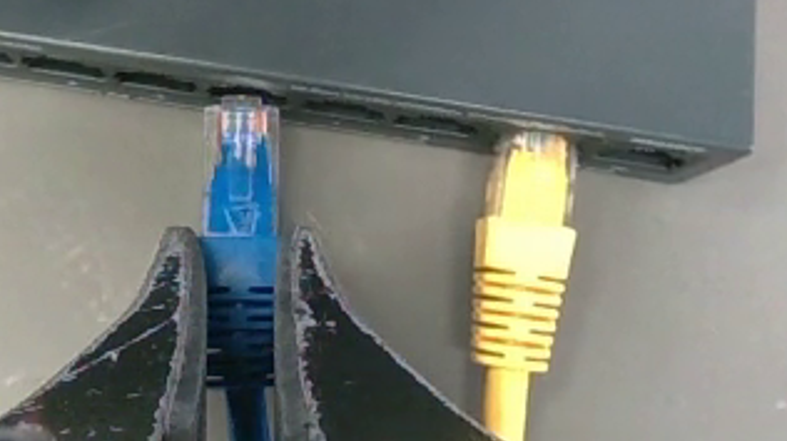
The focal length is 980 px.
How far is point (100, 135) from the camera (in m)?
0.163
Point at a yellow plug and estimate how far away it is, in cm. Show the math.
Position in the image: (521, 235)
Endpoints: (473, 286), (562, 292)
Apparent size = √((562 - 473)² + (292 - 286)²) = 89 px
True size ≈ 1.3 cm
Distance = focal length · true size / apparent size = 980 · 1.3 / 89 = 14.3 cm
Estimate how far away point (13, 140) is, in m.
0.162
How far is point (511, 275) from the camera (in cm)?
14.5
